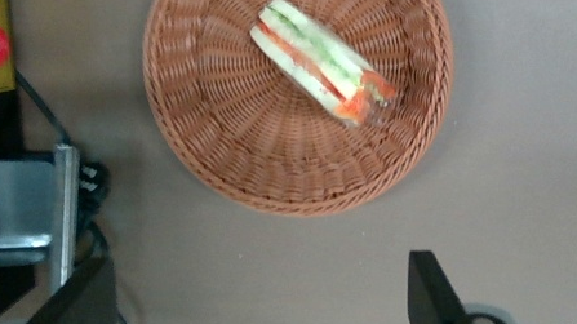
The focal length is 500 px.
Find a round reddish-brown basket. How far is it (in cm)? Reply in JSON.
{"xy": [234, 119], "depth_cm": 52.6}
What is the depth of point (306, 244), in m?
0.556
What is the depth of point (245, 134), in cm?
52.9
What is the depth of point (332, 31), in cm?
50.2
